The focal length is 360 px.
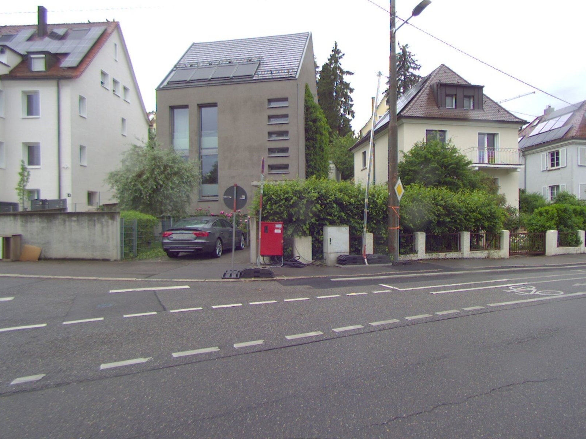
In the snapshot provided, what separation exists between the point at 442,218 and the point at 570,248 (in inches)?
353

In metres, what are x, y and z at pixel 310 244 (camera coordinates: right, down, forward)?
(0.58, 0.79, 11.65)

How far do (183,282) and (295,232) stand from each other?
14.3ft

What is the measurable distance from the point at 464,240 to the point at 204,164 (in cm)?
1527

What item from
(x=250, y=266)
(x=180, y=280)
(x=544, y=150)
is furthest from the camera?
(x=544, y=150)

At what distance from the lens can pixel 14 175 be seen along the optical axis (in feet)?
74.3

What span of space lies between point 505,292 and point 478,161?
60.1 ft

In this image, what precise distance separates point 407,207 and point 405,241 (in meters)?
1.38

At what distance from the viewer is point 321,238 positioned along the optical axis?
37.9 feet

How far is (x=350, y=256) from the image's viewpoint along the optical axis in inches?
439

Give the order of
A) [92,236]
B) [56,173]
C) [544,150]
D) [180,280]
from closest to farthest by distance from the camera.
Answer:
[180,280] → [92,236] → [56,173] → [544,150]

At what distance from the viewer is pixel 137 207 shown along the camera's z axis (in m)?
15.4

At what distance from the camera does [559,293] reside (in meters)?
7.42

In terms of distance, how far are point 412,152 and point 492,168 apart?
9357mm

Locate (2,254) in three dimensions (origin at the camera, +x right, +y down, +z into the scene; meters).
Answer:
(-9.18, 1.07, 11.76)

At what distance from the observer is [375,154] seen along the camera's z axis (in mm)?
27811

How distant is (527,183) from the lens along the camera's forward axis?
1367 inches

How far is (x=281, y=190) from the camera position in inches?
455

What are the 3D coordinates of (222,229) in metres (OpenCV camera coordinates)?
(-2.35, 0.34, 12.08)

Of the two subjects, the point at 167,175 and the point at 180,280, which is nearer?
the point at 180,280

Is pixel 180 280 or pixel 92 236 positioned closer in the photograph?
pixel 180 280

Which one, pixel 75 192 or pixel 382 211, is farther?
pixel 75 192

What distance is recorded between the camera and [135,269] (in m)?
9.33
